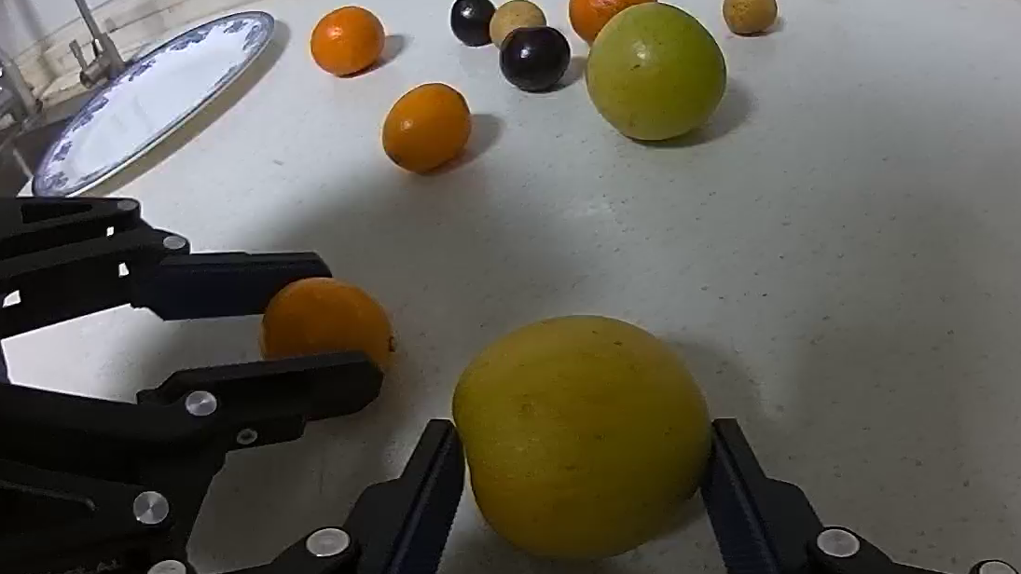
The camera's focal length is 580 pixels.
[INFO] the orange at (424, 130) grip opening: 1.4 in
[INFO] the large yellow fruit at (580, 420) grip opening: 1.8 in
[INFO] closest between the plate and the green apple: The green apple
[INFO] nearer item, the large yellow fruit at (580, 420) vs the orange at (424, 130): The large yellow fruit
